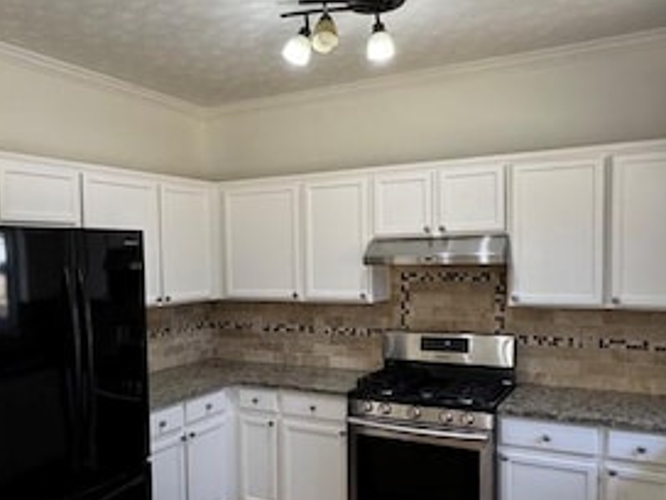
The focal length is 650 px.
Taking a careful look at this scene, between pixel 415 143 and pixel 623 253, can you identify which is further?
pixel 415 143

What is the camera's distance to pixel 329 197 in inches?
154

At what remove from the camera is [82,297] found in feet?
8.47

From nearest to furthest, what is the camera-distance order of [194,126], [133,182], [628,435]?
[628,435] → [133,182] → [194,126]

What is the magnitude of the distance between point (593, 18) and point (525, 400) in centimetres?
185

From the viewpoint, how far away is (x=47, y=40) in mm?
3134

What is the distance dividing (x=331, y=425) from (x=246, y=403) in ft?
1.89

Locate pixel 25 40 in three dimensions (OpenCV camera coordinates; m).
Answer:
(-1.54, -1.04, 3.12)

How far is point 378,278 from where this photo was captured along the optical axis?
3.93 m

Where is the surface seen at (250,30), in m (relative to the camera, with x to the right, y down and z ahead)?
(-0.41, -1.04, 3.14)

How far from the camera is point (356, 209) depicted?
384 centimetres

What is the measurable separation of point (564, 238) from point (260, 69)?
1.91 meters

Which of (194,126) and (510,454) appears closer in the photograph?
(510,454)

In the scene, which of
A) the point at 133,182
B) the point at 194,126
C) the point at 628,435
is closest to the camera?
the point at 628,435

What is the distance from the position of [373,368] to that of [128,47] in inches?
93.0

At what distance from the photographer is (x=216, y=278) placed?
13.7ft

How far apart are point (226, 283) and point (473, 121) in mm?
1810

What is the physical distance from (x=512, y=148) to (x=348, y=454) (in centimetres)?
194

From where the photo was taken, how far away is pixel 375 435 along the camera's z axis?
3.40m

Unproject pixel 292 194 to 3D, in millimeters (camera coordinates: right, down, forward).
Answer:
(-272, -331, 4009)

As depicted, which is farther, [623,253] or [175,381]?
[175,381]

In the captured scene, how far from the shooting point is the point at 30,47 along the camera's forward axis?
3.23 metres

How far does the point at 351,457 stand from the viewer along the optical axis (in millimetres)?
3451
